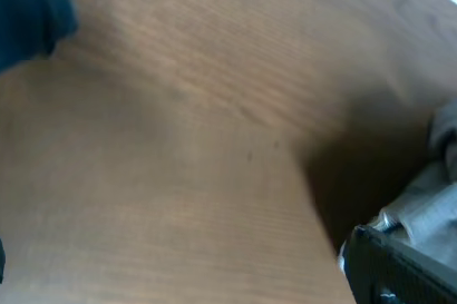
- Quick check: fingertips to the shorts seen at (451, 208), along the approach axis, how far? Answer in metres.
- 0.172 metres
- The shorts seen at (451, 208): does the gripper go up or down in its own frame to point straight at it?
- down
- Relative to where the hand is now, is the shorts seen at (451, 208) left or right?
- right
